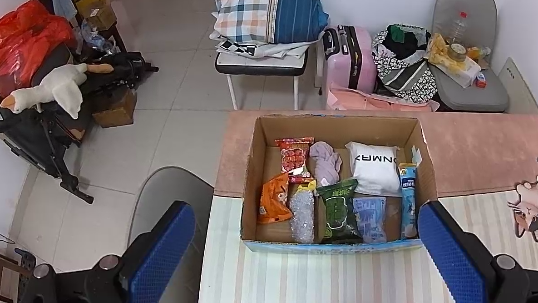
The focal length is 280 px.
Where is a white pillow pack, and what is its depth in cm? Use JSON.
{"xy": [374, 168], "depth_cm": 53.1}
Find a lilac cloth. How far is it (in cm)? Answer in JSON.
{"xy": [325, 162], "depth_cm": 56.4}
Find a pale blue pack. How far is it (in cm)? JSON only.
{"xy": [369, 218], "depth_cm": 48.4}
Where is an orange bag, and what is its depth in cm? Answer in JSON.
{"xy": [274, 199], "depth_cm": 50.1}
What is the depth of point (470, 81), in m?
1.121
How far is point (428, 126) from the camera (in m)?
0.667
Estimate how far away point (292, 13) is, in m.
1.165
